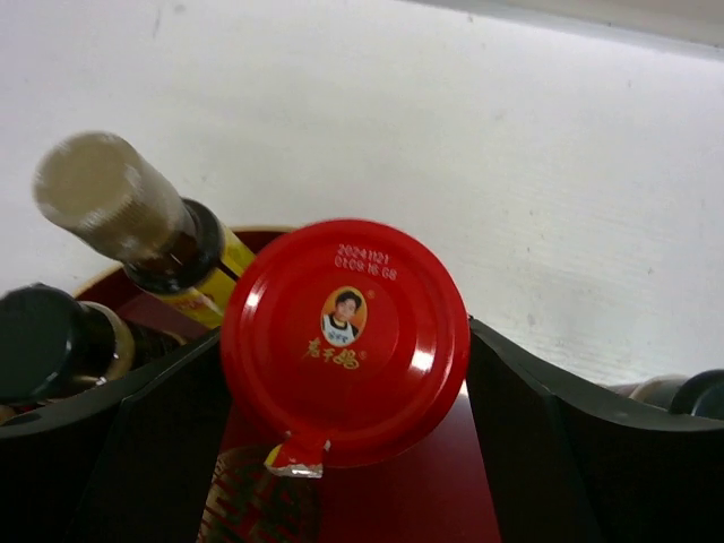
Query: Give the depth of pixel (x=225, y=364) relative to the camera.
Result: 0.115m
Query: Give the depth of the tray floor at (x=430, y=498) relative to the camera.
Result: 0.225m
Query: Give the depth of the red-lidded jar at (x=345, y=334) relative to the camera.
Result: 0.114m
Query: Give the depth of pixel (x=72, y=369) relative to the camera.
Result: 0.150m
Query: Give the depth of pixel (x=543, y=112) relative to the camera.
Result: 0.290m
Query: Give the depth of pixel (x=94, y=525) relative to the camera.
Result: 0.072m
